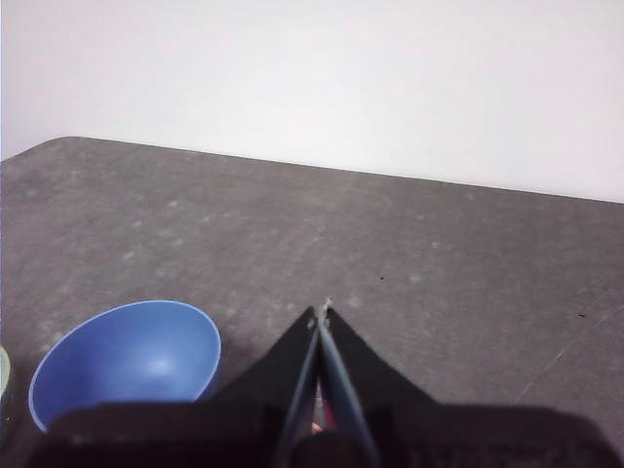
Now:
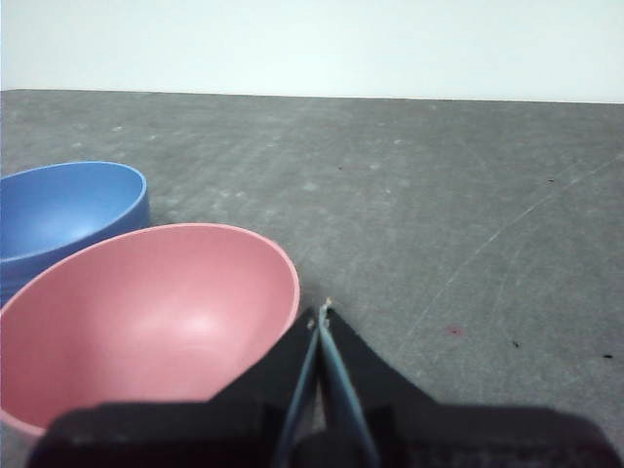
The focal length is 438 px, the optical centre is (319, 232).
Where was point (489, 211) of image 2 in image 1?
[523, 352]
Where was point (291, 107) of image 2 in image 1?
[332, 185]
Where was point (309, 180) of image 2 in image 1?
[354, 293]
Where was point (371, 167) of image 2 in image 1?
[412, 279]
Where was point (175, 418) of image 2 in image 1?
on the gripper
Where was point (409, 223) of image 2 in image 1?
[448, 363]
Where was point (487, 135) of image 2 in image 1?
[522, 243]
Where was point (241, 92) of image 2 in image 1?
[285, 159]
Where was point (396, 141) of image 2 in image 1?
[435, 244]
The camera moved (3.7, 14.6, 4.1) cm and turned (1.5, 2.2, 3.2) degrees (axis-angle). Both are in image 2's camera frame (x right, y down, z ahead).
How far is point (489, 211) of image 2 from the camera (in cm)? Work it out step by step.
In image 1: (523, 352)
Lens distortion: small
Without the rotation = (523, 352) rotated by (-1.5, -2.2, -3.2) degrees = (511, 351)
Parallax in y = 351 - 211 = 140 px
Pixels from centre = 351 - 232 = 119 px
Depth = (focal length * move down - pixels from centre * move ahead) / parallax = (438 * 14.6 - 119 * 4.1) / 140 = (6394.8 - 487.9) / 140 = 5906.9 / 140 = 42.2 cm
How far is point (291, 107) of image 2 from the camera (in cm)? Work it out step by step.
In image 1: (332, 185)
Lens distortion: small
Without the rotation = (332, 185) rotated by (-1.5, -2.2, -3.2) degrees = (313, 196)
Parallax in y = 196 - 107 = 89 px
Pixels from centre = 196 - 232 = -36 px
Depth = (focal length * move down - pixels from centre * move ahead) / parallax = (438 * 14.6 - (-36) * 4.1) / 89 = (6394.8 - (-147.6)) / 89 = 6542.4 / 89 = 73.5 cm
